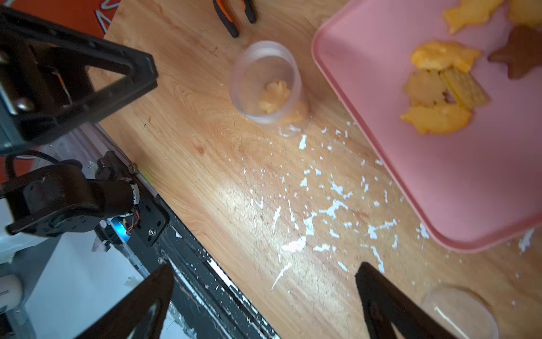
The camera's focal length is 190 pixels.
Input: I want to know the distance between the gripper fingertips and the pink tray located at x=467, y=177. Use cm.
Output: 25.9 cm.
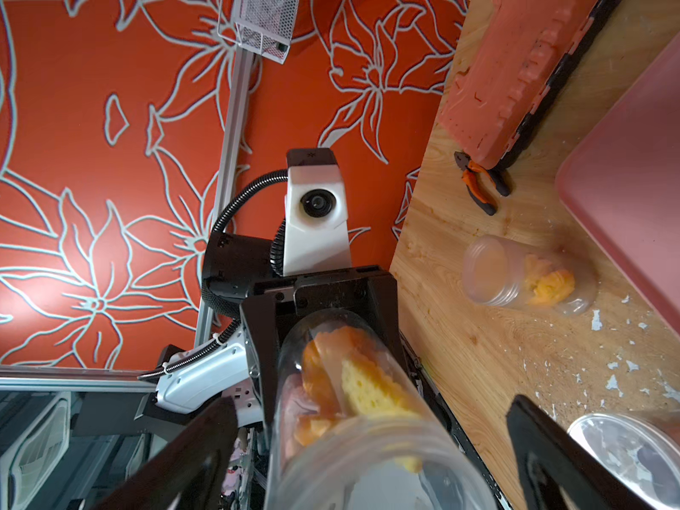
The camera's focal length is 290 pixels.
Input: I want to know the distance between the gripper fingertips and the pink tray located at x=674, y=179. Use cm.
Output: 32.4 cm.
